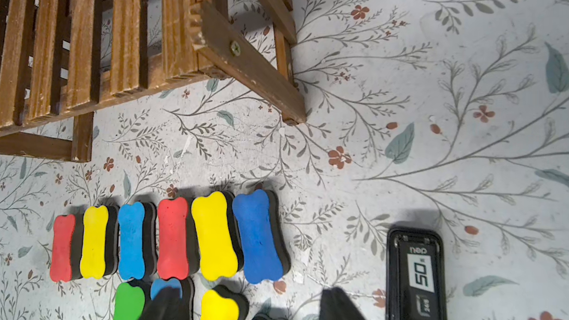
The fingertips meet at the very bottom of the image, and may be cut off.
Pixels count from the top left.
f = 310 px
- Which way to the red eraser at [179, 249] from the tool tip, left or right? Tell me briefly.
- Left!
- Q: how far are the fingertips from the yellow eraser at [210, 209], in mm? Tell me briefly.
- 207 mm.
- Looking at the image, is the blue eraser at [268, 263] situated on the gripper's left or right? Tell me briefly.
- My answer: right.
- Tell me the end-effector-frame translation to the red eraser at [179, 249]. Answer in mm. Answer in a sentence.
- The TCP reaches the red eraser at [179, 249] after a tool-frame translation of 73 mm to the left, 147 mm down and 157 mm forward.
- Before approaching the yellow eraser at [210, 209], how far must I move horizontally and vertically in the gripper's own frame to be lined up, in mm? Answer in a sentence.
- The gripper should go 43 mm to the left and 111 mm down.
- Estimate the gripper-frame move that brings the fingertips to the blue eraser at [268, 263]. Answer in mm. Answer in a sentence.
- The hand-frame displacement from the fingertips to the blue eraser at [268, 263] is 11 mm to the right, 126 mm down and 124 mm forward.
